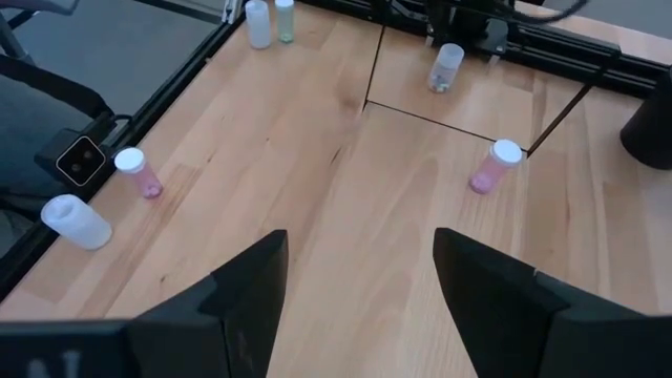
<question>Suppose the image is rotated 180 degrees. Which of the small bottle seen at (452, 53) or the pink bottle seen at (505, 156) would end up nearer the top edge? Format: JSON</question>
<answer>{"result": "the pink bottle"}</answer>
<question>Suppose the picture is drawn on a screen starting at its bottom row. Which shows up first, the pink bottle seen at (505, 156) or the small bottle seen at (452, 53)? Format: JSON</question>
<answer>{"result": "the pink bottle"}</answer>
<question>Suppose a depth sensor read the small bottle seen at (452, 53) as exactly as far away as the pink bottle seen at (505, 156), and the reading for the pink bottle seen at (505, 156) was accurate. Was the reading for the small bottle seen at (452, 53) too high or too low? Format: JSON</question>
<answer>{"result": "too low"}</answer>
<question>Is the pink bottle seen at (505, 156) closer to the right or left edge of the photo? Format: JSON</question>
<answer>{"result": "right"}</answer>
